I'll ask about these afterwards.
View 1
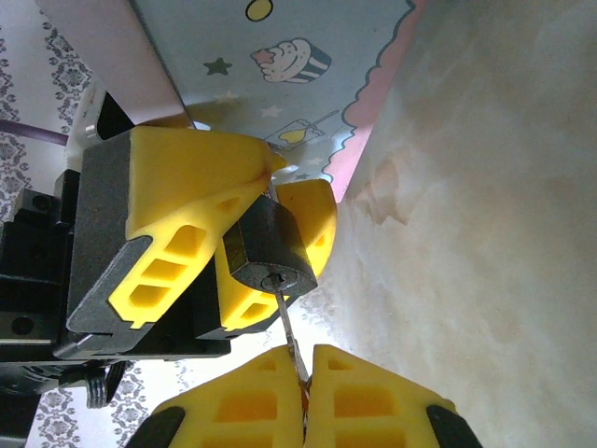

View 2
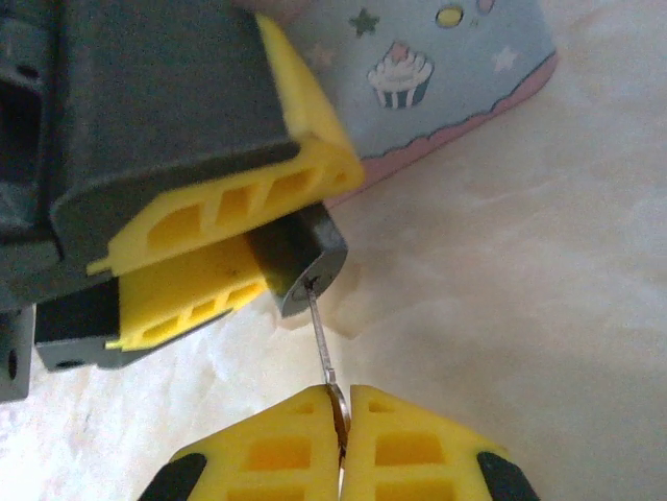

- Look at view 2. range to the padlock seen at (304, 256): 9.2 cm
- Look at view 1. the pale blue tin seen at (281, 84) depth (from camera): 9.8 cm
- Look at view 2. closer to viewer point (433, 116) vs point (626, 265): Point (626, 265)
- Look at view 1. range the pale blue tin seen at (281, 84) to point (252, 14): 2.4 cm
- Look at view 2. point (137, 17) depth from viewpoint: 6.4 cm
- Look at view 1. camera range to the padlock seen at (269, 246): 9.9 cm
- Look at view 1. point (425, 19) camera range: 10.6 cm
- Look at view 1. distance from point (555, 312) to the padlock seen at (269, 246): 6.6 cm
